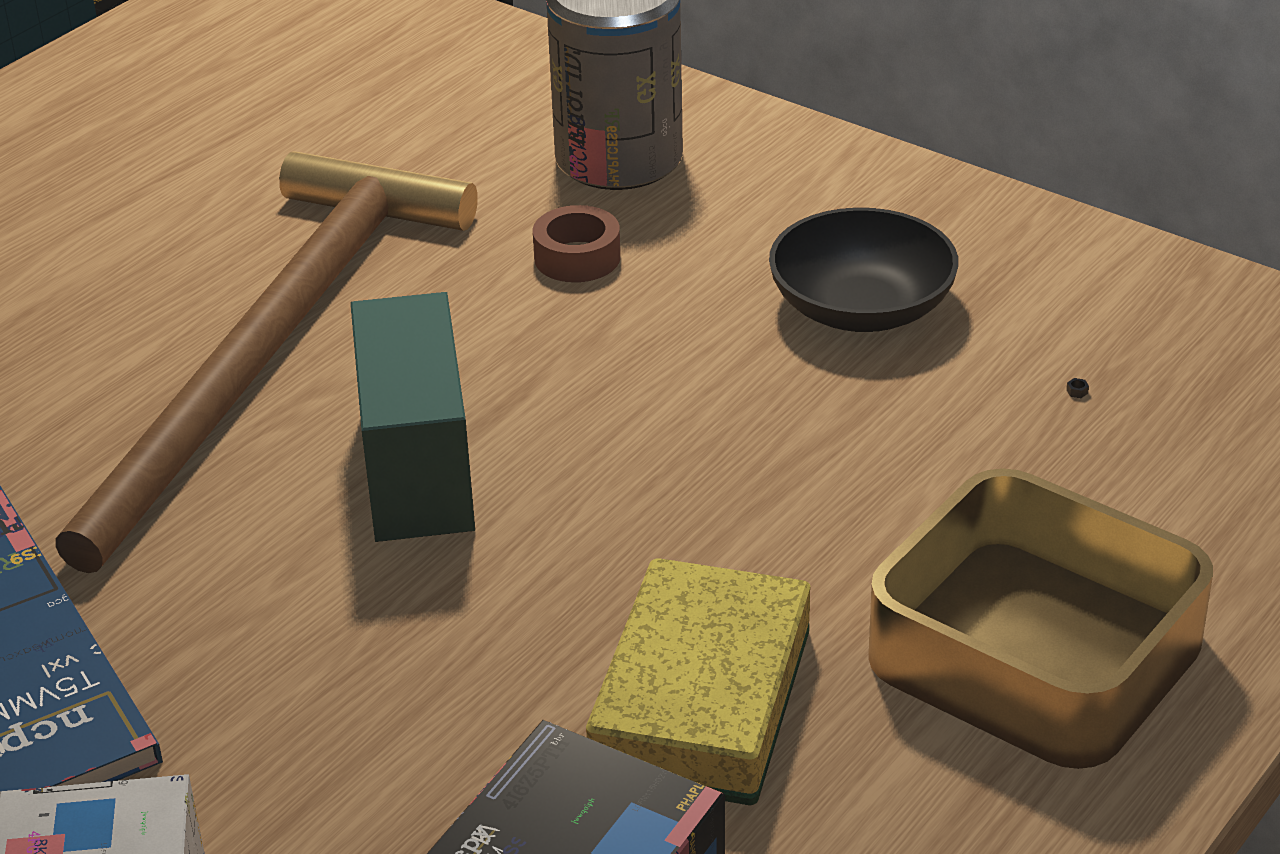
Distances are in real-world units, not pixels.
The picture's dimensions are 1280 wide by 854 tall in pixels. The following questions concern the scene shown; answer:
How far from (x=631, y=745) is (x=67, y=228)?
1.777 ft

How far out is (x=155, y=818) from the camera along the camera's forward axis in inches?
35.70

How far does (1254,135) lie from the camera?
5.159 feet

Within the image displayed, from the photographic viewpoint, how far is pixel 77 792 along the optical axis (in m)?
0.918

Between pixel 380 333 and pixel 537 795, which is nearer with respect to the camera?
pixel 537 795

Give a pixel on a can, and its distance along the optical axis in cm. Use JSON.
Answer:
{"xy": [616, 90], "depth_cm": 133.2}

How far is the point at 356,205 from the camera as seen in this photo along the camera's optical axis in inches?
52.14

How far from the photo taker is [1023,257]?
4.305 feet

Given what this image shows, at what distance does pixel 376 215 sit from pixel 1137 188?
58.2cm

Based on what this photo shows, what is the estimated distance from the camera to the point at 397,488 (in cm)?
111.9

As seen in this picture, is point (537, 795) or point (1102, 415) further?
point (1102, 415)

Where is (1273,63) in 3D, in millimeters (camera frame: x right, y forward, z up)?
(402, 1536, 231)

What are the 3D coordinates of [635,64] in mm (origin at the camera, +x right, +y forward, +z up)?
(-2, 1325, 198)

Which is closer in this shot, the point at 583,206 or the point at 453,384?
the point at 453,384

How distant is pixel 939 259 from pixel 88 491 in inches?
17.91

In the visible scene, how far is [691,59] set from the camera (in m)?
1.846

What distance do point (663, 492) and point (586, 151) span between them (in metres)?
0.276

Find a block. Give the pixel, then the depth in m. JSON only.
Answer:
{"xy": [412, 417], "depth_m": 1.101}

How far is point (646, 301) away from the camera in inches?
50.72
